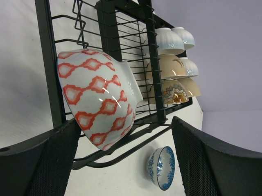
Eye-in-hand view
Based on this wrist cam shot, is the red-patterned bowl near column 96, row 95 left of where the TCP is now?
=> yep
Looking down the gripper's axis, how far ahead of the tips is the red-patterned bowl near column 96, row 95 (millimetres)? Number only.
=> 13
